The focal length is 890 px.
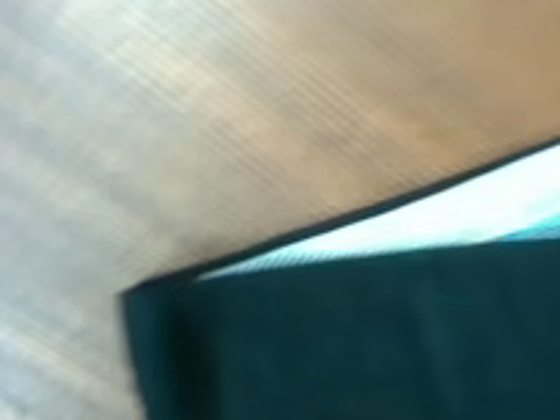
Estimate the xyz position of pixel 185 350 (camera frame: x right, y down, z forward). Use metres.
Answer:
(-0.027, 0.042, 0.276)

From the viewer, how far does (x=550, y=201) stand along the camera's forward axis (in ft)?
0.86

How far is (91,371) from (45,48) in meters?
0.10

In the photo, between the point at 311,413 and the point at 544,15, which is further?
the point at 311,413

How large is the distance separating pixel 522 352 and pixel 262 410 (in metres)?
0.08

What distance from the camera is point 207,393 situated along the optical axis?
28.0 cm

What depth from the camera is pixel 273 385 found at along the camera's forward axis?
0.918 ft

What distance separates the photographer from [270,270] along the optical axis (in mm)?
272

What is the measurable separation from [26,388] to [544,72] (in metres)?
0.18

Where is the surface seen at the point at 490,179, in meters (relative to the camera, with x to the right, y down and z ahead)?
(0.063, -0.009, 0.262)

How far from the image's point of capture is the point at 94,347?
279mm

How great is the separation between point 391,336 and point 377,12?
0.10m

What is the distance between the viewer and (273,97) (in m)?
0.27

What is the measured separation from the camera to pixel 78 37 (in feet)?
0.89

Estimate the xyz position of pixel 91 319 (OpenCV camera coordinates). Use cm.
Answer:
(-5.4, 3.3, 27.8)

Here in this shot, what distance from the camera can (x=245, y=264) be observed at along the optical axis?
0.27 meters

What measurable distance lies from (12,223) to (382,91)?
0.374ft

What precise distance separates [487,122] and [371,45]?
0.04 metres

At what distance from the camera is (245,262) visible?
272 mm
